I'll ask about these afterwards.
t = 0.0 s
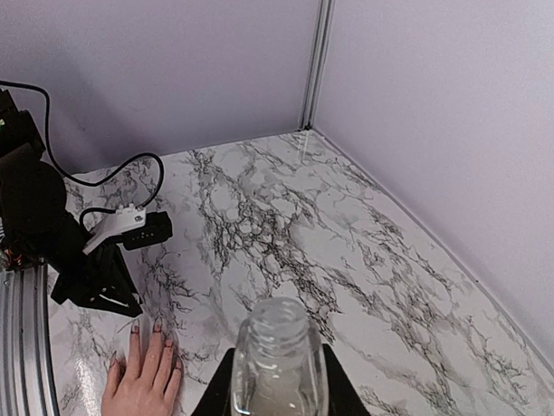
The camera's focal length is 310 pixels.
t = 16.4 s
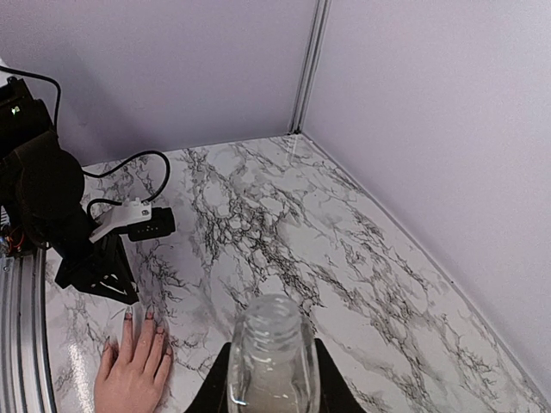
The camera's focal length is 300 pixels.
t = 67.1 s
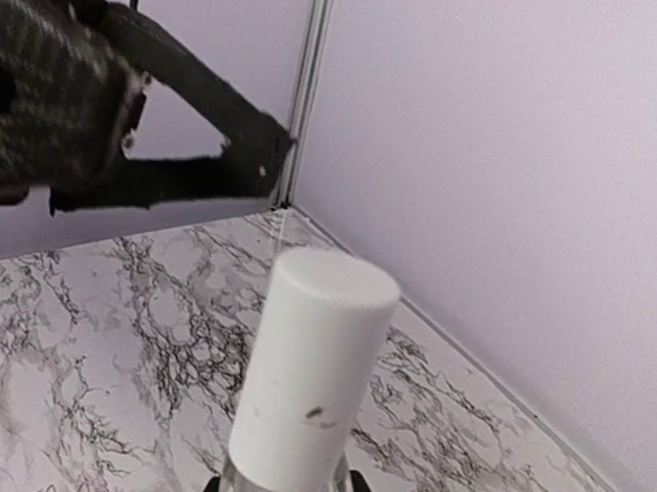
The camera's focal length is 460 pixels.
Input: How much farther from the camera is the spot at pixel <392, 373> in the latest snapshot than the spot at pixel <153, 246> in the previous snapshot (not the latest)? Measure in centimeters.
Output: 10.7 centimeters.
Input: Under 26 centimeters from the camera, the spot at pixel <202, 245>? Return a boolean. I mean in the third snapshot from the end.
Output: False
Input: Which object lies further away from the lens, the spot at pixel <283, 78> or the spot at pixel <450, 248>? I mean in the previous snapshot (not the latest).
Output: The spot at pixel <283, 78>.
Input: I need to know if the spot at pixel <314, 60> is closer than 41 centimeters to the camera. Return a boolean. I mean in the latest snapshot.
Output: False
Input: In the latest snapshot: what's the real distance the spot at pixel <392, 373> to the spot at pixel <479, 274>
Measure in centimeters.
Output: Approx. 19.6 centimeters.
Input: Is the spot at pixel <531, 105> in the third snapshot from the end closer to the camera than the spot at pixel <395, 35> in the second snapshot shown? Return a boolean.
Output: True
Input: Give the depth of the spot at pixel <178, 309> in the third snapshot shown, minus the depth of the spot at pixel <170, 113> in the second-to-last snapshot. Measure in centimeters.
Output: -11.0 centimeters.
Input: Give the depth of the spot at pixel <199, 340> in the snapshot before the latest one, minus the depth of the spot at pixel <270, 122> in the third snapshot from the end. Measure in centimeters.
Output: -50.8 centimeters.
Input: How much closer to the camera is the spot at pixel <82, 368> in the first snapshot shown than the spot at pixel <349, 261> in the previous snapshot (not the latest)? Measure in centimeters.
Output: 20.8 centimeters.
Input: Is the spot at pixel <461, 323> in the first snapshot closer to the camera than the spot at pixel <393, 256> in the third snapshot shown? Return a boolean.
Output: True
